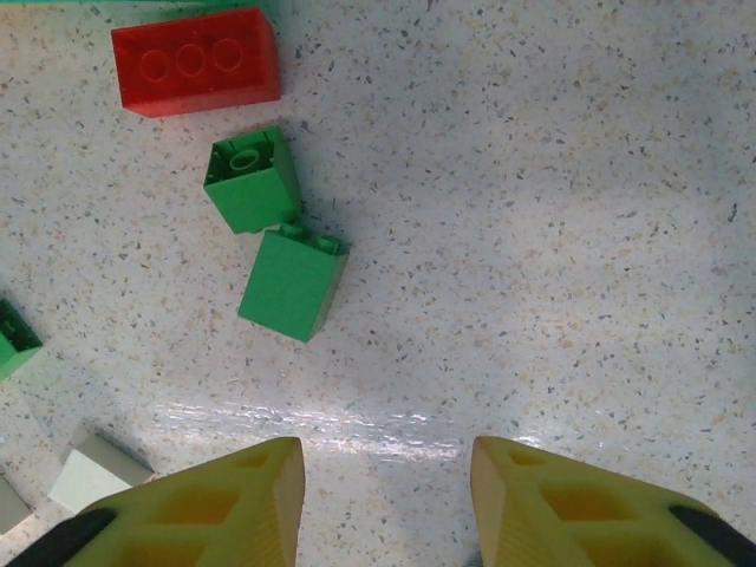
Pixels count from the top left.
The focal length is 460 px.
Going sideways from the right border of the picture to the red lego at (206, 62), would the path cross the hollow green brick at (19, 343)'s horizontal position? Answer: No.
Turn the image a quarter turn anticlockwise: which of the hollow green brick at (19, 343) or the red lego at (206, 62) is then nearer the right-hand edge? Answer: The hollow green brick.
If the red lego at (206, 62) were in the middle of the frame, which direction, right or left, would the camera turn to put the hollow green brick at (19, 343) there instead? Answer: Left.
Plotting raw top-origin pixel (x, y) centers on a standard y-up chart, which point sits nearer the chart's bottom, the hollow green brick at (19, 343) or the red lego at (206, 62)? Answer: The red lego.
